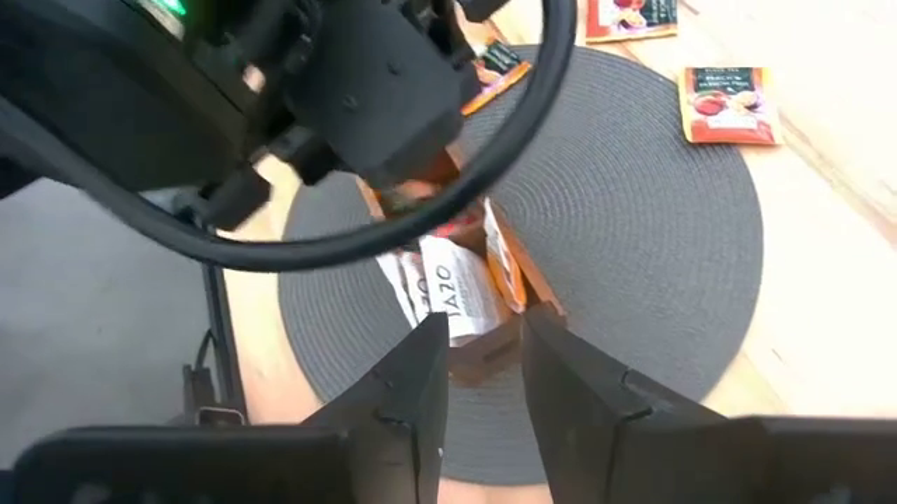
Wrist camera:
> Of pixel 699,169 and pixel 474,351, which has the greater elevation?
pixel 474,351
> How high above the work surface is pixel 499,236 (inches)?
approx. 2.1 inches
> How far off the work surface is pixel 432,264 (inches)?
approx. 3.1 inches
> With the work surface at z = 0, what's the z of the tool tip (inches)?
approx. 8.1 inches
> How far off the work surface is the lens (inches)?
approx. 12.3 inches
